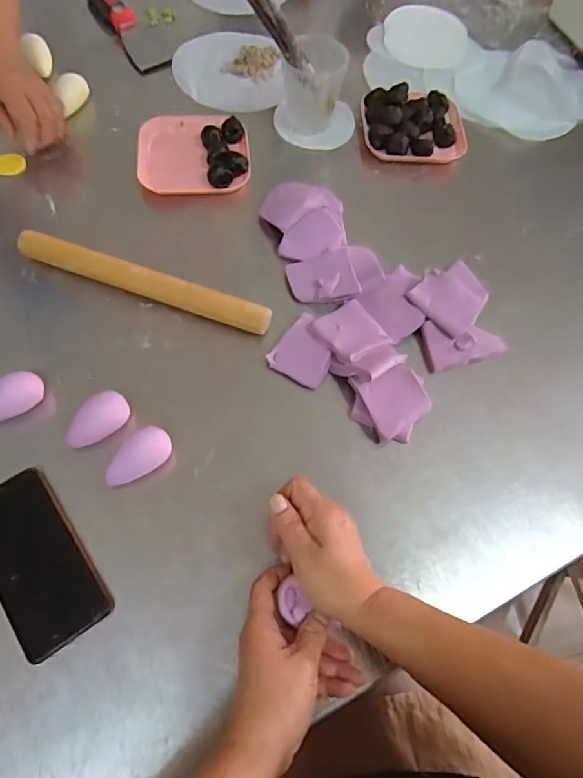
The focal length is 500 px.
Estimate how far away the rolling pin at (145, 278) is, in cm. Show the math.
Edge pixels: (17, 240), (270, 324)
Physical size ≈ 30.5 cm
Size in pixels = sqrt((270 - 17)^2 + (324 - 240)^2) = 267 px
Depth = focal length * physical size / size in pixels = 500 * 30.5 / 267 = 57.1 cm
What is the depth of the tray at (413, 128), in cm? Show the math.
Edge pixels: (361, 125), (463, 126)
Physical size ≈ 14.8 cm
Size in pixels = sqrt((463 - 361)^2 + (126 - 125)^2) = 102 px
Depth = focal length * physical size / size in pixels = 500 * 14.8 / 102 = 72.5 cm
